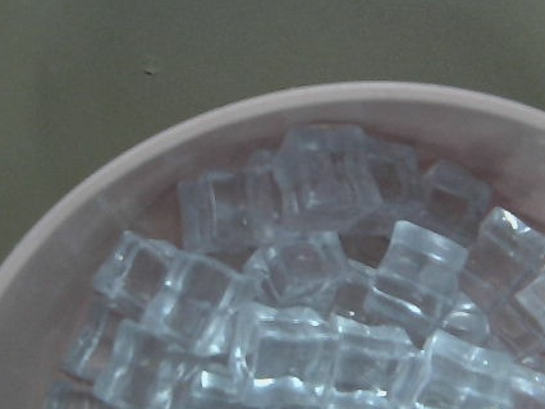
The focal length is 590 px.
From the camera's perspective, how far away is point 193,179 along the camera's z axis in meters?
0.16

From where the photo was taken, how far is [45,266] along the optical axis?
13.7cm

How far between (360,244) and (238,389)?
53 mm

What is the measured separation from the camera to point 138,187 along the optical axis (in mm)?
146

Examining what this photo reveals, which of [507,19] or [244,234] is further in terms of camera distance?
[507,19]

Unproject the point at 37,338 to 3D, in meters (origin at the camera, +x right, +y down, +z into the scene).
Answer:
(-0.064, 0.036, 0.161)

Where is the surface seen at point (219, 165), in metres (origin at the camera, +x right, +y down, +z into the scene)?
(-0.015, -0.011, 0.163)

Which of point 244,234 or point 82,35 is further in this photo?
point 82,35

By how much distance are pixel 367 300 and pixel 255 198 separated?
0.04 m

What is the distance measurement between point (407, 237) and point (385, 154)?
0.03m

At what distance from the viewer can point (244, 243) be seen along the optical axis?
16.7 centimetres

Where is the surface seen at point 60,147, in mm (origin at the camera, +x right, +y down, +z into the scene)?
(-78, -21, 219)

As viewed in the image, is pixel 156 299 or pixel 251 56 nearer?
pixel 156 299

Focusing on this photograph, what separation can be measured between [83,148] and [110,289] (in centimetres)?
6.7

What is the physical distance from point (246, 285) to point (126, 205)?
41mm

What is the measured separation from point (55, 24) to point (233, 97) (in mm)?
68

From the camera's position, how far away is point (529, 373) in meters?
0.18

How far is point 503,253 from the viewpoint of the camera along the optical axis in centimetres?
17.3

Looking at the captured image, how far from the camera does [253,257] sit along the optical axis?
0.17 meters

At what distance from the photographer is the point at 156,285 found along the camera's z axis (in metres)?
0.17

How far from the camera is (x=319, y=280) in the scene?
166mm
